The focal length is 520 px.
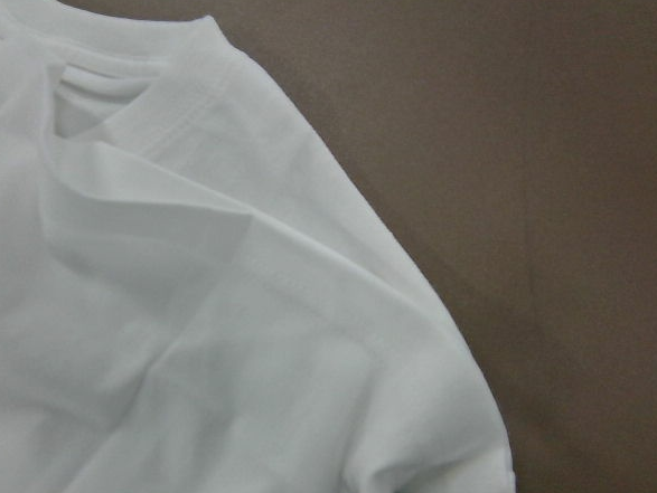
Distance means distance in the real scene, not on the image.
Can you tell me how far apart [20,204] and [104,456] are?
3.71 inches

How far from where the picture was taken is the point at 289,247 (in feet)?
0.565

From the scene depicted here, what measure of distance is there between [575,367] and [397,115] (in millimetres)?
104

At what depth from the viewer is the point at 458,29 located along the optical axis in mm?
196

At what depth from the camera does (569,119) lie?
179 mm

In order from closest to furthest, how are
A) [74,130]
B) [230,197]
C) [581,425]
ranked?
[581,425]
[230,197]
[74,130]

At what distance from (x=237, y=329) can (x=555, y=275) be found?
10.4 cm

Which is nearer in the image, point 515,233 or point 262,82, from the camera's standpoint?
point 515,233

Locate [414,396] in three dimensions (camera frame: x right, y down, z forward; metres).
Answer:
(0.025, 0.043, 0.149)

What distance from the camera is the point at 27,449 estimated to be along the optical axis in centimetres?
17.4

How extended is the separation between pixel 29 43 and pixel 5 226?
0.081 meters

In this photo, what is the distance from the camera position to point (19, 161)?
0.192 meters

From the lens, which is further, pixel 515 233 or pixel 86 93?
pixel 86 93

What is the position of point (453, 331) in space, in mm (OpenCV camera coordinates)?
(38, 26, 155)

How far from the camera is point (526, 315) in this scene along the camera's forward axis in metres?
0.164

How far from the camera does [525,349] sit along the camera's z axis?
0.529 ft

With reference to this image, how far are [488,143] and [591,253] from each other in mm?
50

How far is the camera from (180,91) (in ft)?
0.664

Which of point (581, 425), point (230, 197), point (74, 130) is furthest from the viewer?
point (74, 130)

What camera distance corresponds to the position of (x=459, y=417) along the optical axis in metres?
0.145

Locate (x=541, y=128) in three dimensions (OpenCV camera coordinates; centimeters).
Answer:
(7.4, -4.1, 18.0)
